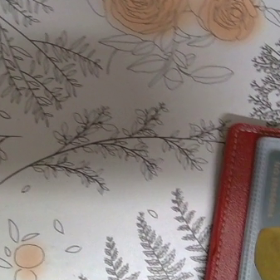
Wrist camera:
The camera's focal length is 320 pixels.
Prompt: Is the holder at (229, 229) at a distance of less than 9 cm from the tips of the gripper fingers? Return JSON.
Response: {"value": true}

